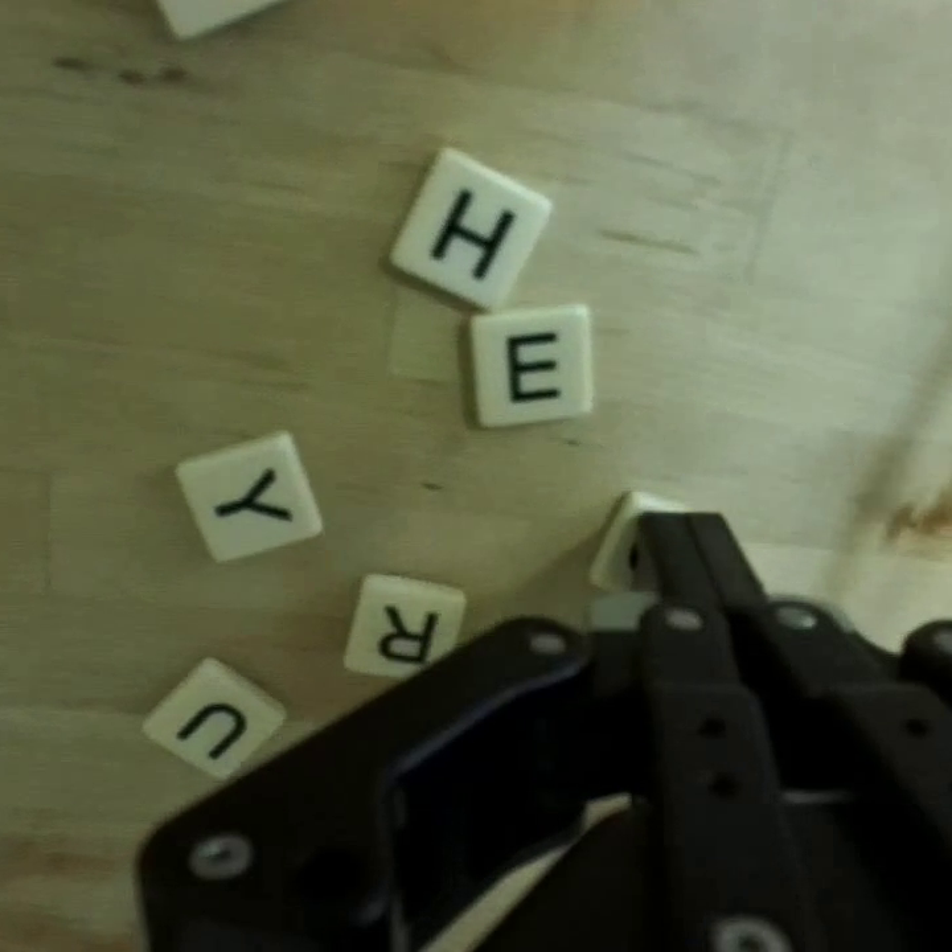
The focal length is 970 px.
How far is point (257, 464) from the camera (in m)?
0.16
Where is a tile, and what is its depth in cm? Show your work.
Position in the image: (479, 213)
Edge pixels: (442, 289), (500, 173)
Size in pixels = sqrt((500 - 442)^2 + (289 - 173)^2) = 130 px
Physical size: about 1.9 cm
Distance = focal length * physical size / size in pixels = 970 * 1.9 / 130 = 14.2 cm
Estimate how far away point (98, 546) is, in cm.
16.4
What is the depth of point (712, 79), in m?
0.14
